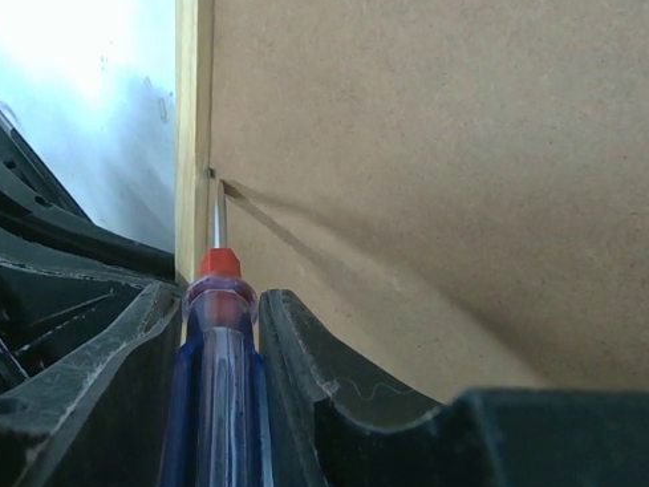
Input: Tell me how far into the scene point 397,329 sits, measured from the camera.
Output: 18.7 centimeters
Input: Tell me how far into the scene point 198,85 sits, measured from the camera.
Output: 21.9 centimeters
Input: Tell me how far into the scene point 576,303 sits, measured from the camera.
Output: 14.4 centimeters
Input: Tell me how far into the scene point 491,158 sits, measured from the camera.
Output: 14.9 centimeters
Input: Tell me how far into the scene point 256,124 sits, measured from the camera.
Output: 20.9 centimeters
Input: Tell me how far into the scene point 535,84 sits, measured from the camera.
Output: 13.6 centimeters
